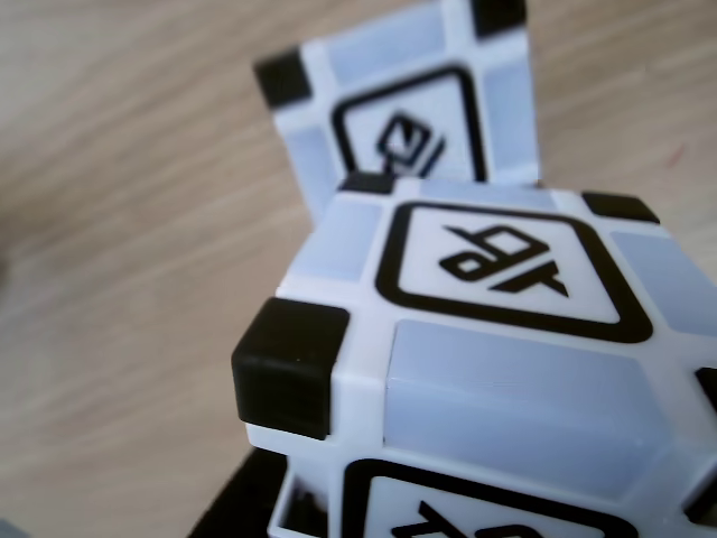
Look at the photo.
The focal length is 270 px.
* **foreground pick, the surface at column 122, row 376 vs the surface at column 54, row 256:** The surface at column 54, row 256.
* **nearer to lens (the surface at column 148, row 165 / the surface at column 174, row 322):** The surface at column 148, row 165.
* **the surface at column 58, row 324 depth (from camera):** 126 mm.
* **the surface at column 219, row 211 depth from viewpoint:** 119 mm.
